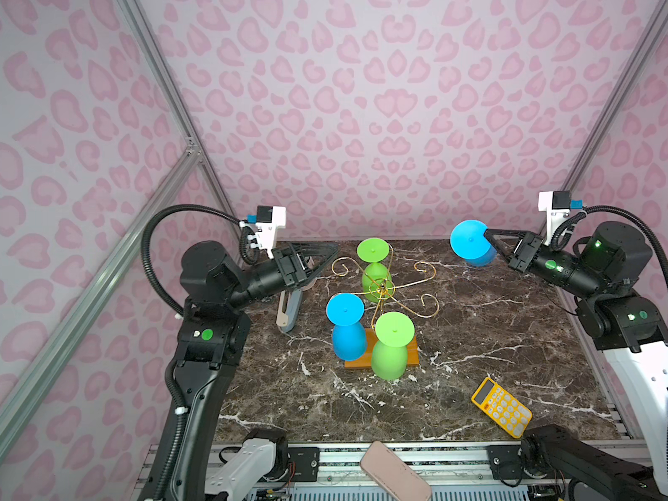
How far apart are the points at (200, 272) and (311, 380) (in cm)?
57.9
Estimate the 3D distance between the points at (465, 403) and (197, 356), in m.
0.680
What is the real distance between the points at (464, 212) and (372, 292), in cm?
64.8
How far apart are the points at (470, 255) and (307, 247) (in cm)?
30.7
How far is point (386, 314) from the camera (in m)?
0.621
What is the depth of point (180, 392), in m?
0.403
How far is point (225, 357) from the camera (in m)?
0.422
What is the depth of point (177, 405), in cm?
39.0
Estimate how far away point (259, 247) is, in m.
0.513
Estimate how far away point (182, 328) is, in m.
0.449
